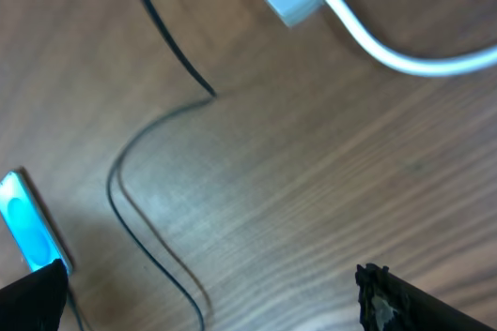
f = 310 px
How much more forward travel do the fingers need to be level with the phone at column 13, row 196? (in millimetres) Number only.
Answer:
254
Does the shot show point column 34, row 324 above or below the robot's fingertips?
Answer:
below
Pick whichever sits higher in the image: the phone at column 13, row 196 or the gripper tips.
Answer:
the phone at column 13, row 196
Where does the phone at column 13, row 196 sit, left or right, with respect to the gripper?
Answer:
left
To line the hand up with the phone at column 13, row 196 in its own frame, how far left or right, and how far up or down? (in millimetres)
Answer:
252 left and 118 down
